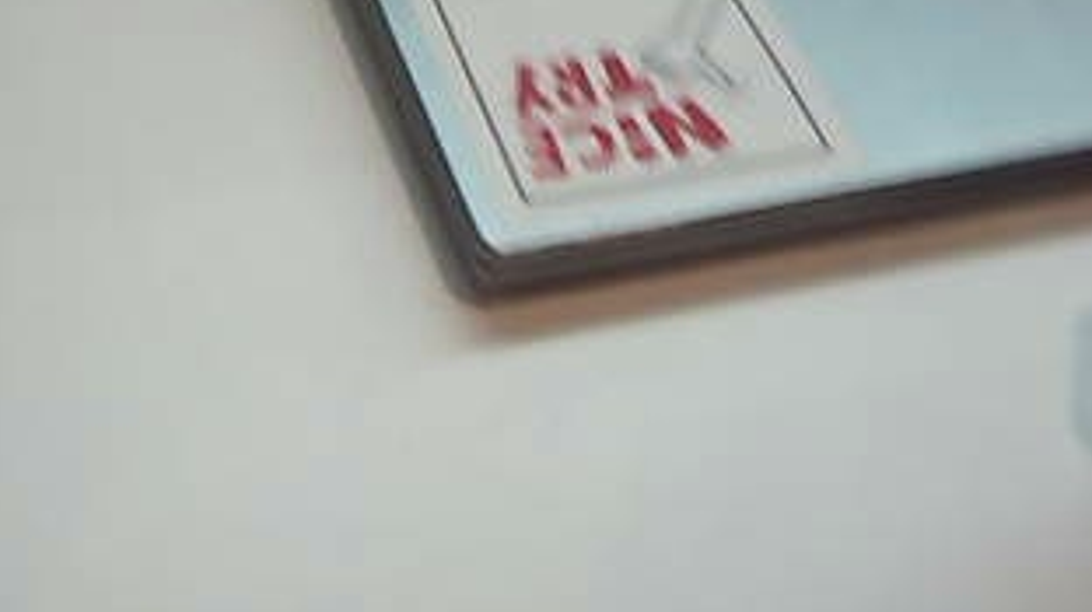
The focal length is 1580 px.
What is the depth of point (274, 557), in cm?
31.8
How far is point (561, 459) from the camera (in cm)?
33.6
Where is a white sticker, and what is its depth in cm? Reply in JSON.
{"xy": [624, 61], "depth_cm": 39.0}
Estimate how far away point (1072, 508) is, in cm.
33.5
